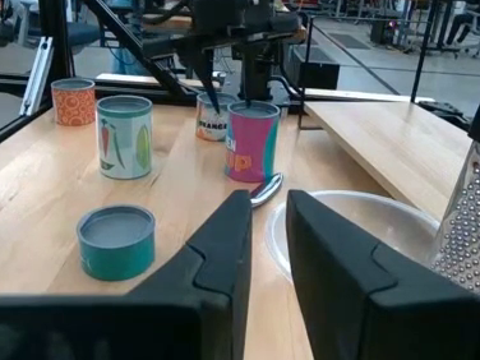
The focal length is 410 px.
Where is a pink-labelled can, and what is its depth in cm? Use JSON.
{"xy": [255, 116], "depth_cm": 49.6}
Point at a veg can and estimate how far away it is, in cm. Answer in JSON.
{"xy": [125, 111], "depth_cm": 46.5}
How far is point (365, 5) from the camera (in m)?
4.142
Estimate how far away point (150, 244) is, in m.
0.345
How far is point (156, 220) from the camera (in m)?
0.418
